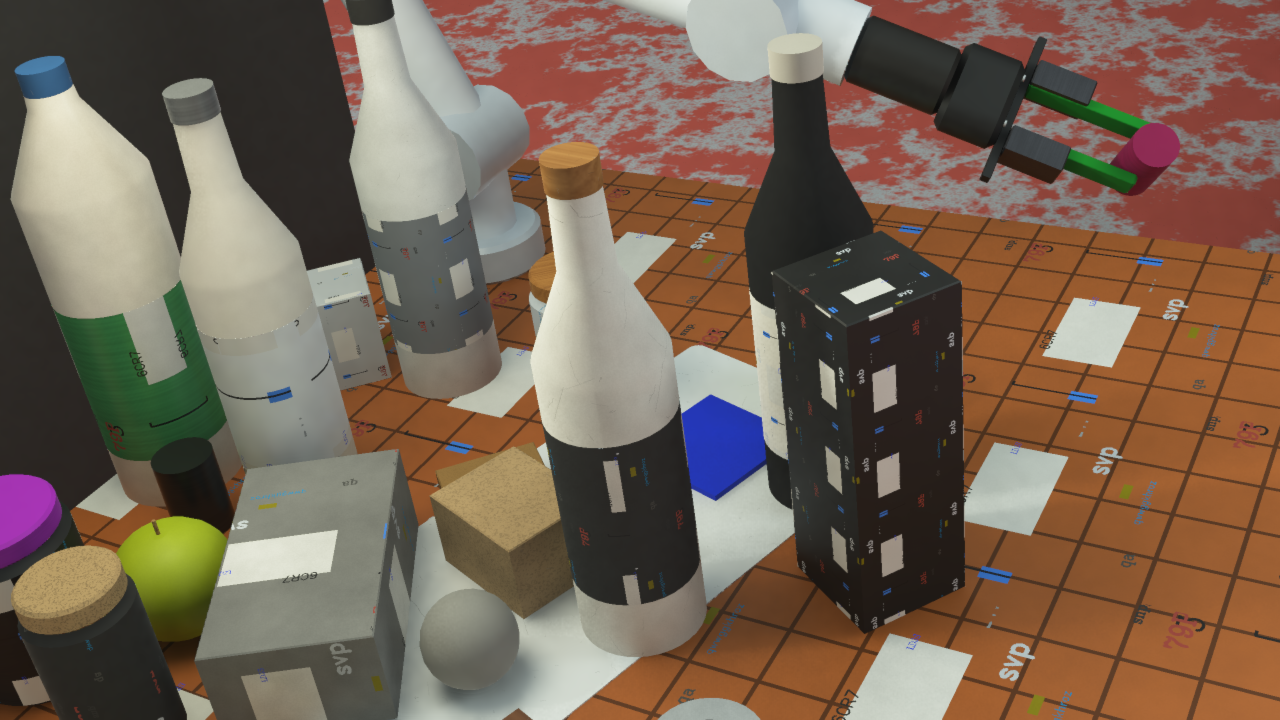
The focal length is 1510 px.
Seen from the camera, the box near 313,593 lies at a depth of 86 centimeters.
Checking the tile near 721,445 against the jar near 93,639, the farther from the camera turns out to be the tile.
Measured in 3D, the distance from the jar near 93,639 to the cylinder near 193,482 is 22 centimeters.
